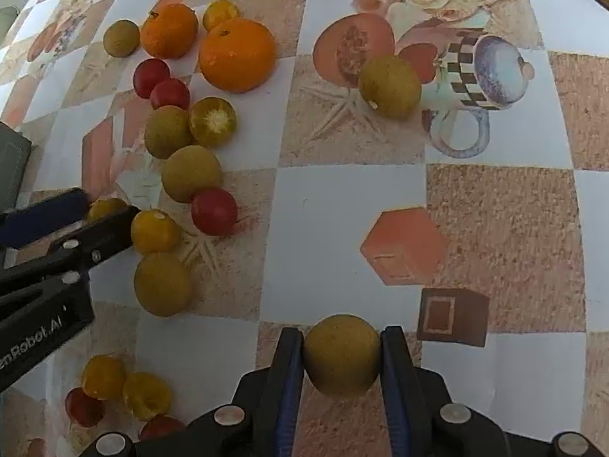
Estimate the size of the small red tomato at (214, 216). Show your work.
Actual size ≈ 2.0 cm
Endpoints: (214, 187), (214, 235)
Size in the image = 235 - 187 = 48 px
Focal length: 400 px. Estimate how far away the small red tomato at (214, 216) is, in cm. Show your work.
Distance = focal length * actual size / size in the image = 400 * 2.0 / 48 = 16.7 cm
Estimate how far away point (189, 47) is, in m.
0.203
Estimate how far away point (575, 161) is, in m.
0.142
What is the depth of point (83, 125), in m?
0.215
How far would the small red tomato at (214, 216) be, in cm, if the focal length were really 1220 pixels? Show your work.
Distance = focal length * actual size / size in the image = 1220 * 2.0 / 48 = 50.8 cm
